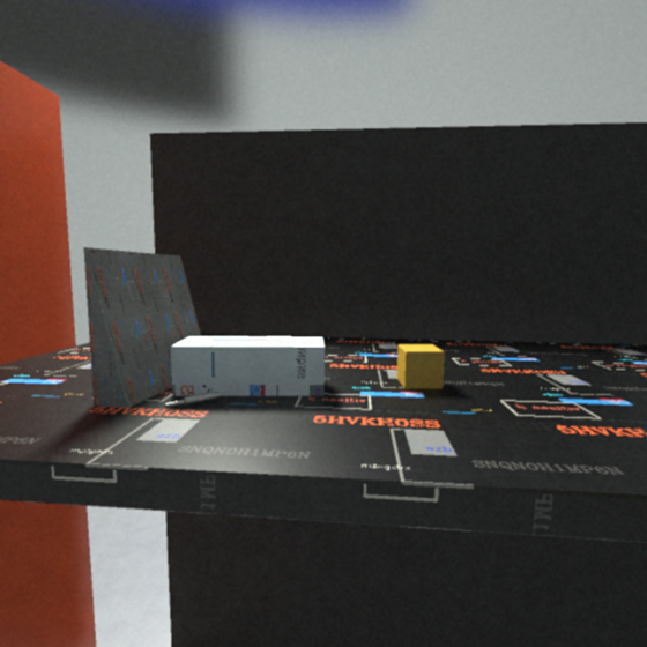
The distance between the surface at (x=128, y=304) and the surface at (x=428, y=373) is 33 centimeters.
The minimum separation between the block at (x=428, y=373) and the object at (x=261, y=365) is 9 centimeters.
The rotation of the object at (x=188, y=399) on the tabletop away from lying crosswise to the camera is 39°.
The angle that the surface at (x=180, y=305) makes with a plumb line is 14°.
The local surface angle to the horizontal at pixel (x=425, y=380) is 90°.
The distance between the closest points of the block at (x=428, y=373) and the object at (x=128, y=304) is 25 centimeters.
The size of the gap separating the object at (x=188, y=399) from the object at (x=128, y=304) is 4 centimeters.
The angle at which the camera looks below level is 7°.
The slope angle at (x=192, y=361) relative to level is 90°.
